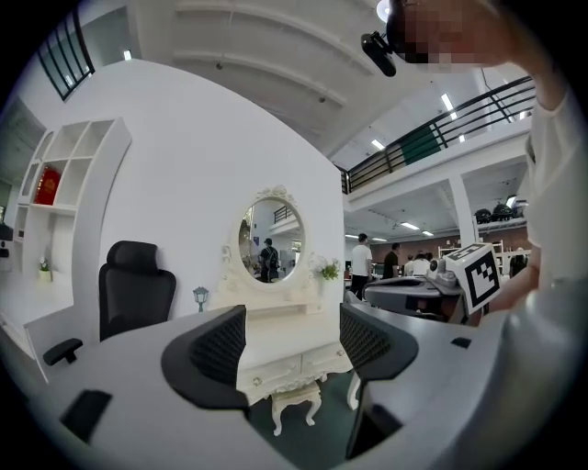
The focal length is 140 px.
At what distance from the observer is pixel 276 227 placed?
39.41 inches

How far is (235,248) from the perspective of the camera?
0.77 meters

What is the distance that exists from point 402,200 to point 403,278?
3708 millimetres

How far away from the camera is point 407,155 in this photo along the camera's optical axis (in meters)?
2.34

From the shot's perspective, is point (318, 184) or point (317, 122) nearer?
point (318, 184)

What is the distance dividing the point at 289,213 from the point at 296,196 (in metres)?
0.14

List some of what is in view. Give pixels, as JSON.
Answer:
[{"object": "distant dressing table", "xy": [275, 368]}]

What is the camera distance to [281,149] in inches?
42.19

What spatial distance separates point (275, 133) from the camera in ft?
3.54

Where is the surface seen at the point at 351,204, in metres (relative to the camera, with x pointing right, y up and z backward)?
(1.616, 0.875, -3.771)

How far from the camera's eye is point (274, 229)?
99.1 centimetres

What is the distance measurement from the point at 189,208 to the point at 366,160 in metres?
4.20

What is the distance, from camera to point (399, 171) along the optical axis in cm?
242.9

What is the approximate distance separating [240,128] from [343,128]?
4235 millimetres

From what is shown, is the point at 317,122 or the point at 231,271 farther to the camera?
the point at 317,122

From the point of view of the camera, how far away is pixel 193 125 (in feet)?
2.54

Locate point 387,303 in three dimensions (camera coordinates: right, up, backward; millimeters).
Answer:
(122, -91, -153)

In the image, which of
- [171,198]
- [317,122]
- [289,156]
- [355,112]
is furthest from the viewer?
[317,122]
